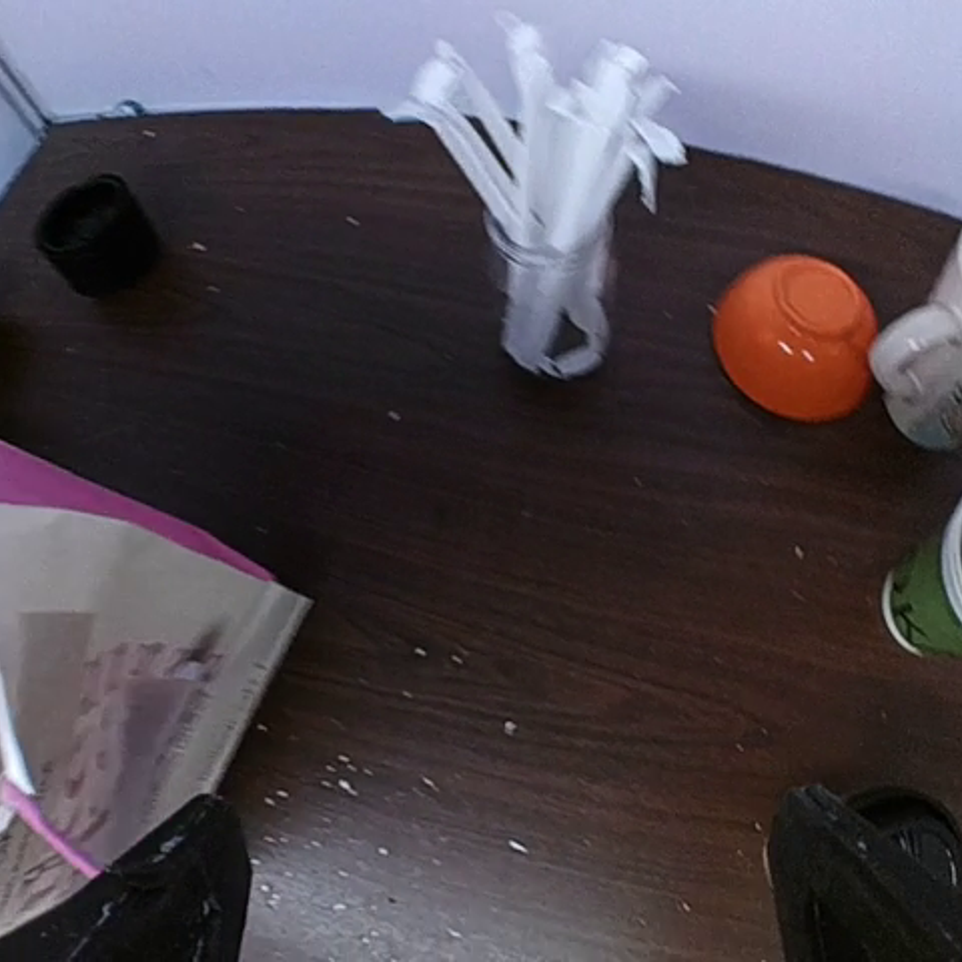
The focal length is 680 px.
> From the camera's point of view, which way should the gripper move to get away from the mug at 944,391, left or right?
left
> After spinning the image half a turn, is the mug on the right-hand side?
no
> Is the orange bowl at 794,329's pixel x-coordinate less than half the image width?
no
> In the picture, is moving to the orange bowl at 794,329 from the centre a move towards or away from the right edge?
towards
